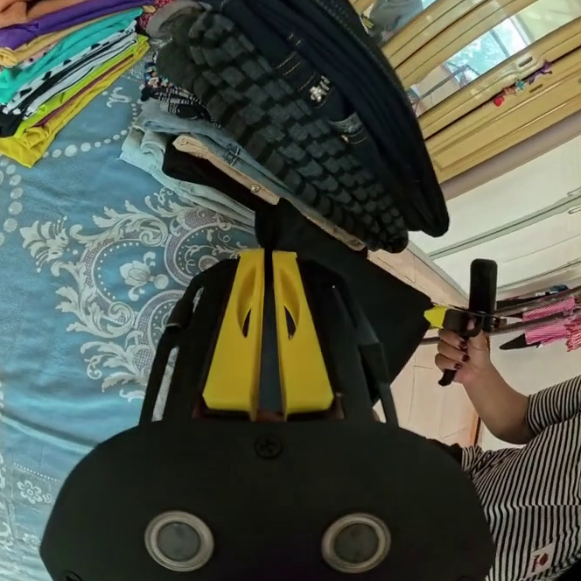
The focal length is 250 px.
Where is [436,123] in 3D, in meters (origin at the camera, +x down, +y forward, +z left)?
(-1.041, 1.211, -0.983)

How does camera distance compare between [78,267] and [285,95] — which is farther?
[78,267]

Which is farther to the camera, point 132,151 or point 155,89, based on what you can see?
point 132,151

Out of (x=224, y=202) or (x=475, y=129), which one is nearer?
(x=224, y=202)

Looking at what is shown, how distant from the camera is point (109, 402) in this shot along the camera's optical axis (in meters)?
0.273

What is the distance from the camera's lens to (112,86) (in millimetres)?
311

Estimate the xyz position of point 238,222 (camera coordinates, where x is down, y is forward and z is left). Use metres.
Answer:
(-0.125, 0.439, 0.097)

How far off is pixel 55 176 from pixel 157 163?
184 mm

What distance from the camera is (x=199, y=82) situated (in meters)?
0.204

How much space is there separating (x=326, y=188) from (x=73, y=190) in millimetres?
405

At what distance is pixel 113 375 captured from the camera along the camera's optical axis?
28.4 cm

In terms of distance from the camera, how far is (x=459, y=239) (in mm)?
2219

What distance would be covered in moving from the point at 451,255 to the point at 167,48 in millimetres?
3043

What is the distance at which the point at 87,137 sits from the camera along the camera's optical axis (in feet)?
0.936

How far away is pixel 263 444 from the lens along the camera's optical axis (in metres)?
0.053

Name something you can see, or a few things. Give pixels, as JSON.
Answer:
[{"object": "pants", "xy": [379, 306]}]

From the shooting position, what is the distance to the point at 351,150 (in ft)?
0.923

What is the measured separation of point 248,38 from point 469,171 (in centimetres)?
205.5
